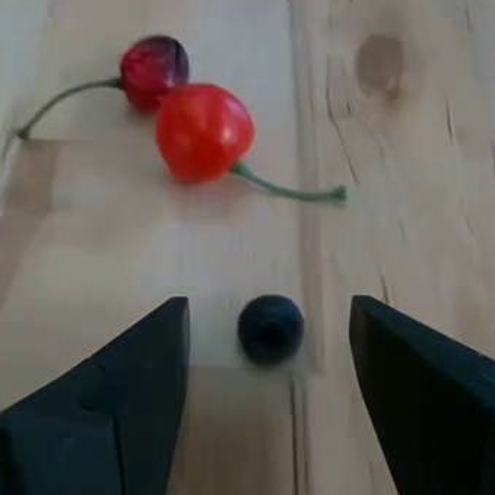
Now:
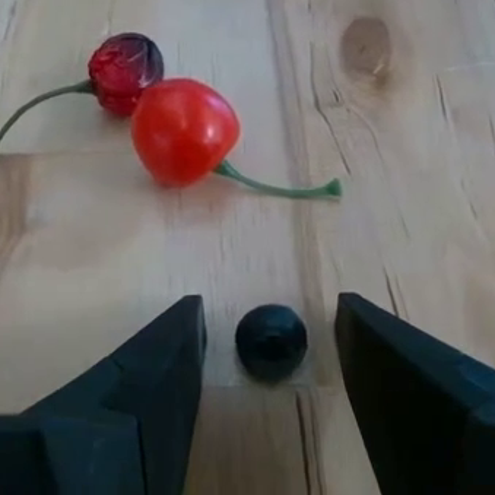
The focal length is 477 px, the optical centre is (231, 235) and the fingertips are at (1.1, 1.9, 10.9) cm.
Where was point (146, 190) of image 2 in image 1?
[165, 184]
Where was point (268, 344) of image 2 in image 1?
[268, 331]
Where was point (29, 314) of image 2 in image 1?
[46, 295]
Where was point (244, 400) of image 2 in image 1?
[242, 382]
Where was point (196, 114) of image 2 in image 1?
[216, 117]
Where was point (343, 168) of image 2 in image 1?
[350, 176]
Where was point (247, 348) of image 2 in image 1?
[248, 333]
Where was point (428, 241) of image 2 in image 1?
[425, 251]
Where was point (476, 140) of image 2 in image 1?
[478, 160]
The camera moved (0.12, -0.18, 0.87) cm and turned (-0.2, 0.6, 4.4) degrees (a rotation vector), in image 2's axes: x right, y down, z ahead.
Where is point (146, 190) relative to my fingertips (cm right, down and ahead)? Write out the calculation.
Match in image 1: (165, 184)
Lens distortion: small
Corrected for the turn = (165, 184) rotated by (0.2, -0.6, -4.4) degrees = (156, 188)
Shift in x = 156 - 146 = 10 px
Pixels from centre = 156 - 231 = -75 px
Depth = (focal length * move right - pixels from centre * move ahead) / shift = (477 * 0.12 - (-75) * 0.87) / 10 = (57.24 - (-65.25)) / 10 = 122.49 / 10 = 12.2 cm
Right of the camera = (x - centre x) * depth / focal length = (146 - 231) * 12.2 / 477 = -2.2 cm
Down from the camera = (y - centre y) * depth / focal length = (190 - 235) * 12.2 / 477 = -1.2 cm
From the fingertips = (right, down, depth) - fingertips = (-2.2, -1.2, 12.2) - (1.1, 1.9, 10.9) = (-3.3, -3.1, 1.3) cm
Between the fingers? no
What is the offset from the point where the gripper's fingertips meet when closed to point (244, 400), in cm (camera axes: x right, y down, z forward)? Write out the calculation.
Match in image 1: (242, 382)
Lens distortion: small
Corrected for the turn = (242, 382) rotated by (0.2, -0.6, -4.4) degrees = (248, 379)
Shift in y = 379 - 400 = -21 px
Pixels from centre = 379 - 235 = 144 px
Depth = (focal length * move down - pixels from centre * move ahead) / shift = (477 * (-0.18) - 144 * 0.87) / (-21) = (-85.86 - 125.28) / (-21) = -211.14 / (-21) = 10.1 cm
Right of the camera = (x - centre x) * depth / focal length = (244 - 231) * 10.1 / 477 = 0.3 cm
Down from the camera = (y - centre y) * depth / focal length = (400 - 235) * 10.1 / 477 = 3.5 cm
From the fingertips = (right, down, depth) - fingertips = (0.3, 3.5, 10.1) - (1.1, 1.9, 10.9) = (-0.8, 1.6, -0.8) cm
Between the fingers? maybe
